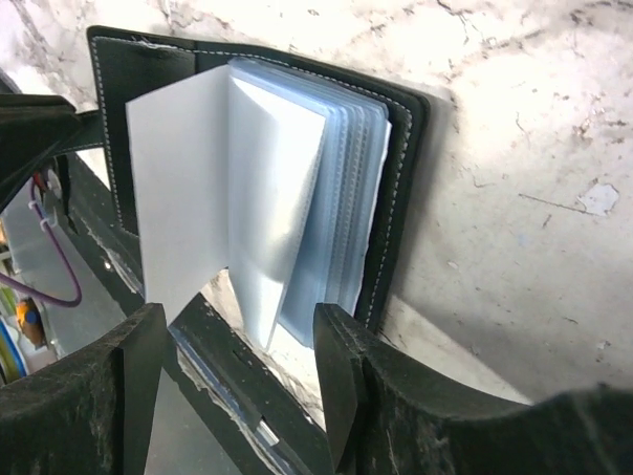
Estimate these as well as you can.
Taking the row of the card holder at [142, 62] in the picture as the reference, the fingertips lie below it.
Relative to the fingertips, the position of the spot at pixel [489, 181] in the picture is higher.
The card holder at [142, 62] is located 112 millimetres from the end effector's fingertips.
